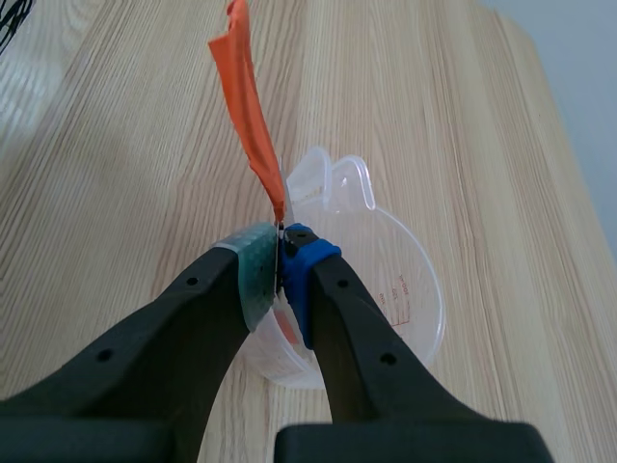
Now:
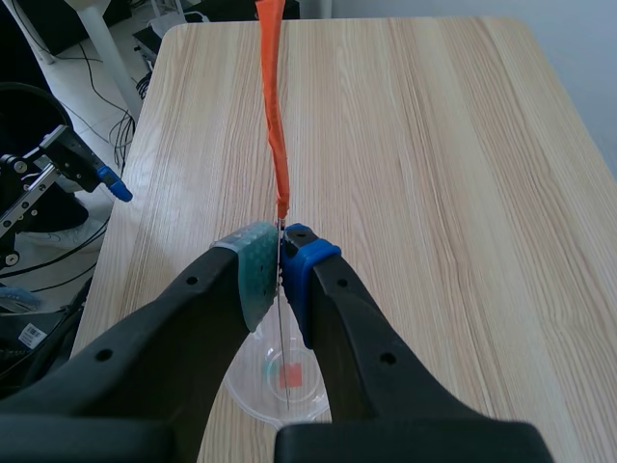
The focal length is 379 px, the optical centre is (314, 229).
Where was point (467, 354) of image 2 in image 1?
[482, 339]
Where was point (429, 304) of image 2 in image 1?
[448, 274]
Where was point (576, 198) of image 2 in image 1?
[568, 208]
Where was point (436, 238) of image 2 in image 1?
[456, 205]
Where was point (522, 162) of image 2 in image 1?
[528, 158]
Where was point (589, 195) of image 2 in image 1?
[576, 208]
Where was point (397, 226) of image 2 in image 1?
[420, 178]
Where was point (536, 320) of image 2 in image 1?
[539, 317]
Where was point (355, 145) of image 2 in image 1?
[380, 73]
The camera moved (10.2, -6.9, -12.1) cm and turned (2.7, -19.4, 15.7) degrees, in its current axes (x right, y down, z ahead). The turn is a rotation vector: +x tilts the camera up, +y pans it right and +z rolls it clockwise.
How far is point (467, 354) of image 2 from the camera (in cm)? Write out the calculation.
In image 1: (482, 339)
Lens distortion: small
With the camera's turn undone = (482, 339) rotated by (-2.7, 19.4, -15.7) degrees = (711, 306)
Shift in x = 711 - 467 = 244 px
Pixels from centre = 711 - 314 = 397 px
Depth = (focal length · move right - pixels from centre · move ahead) / shift = (379 · 10.2 - 397 · (-12.1)) / 244 = (3865.8 - (-4803.7)) / 244 = 8669.5 / 244 = 35.5 cm
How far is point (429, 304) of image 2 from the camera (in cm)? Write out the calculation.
In image 1: (448, 274)
Lens distortion: small
With the camera's turn undone = (448, 274) rotated by (-2.7, 19.4, -15.7) degrees = (632, 237)
Shift in x = 632 - 429 = 203 px
Pixels from centre = 632 - 314 = 318 px
Depth = (focal length · move right - pixels from centre · move ahead) / shift = (379 · 10.2 - 318 · (-12.1)) / 203 = (3865.8 - (-3847.8)) / 203 = 7713.6 / 203 = 38.0 cm
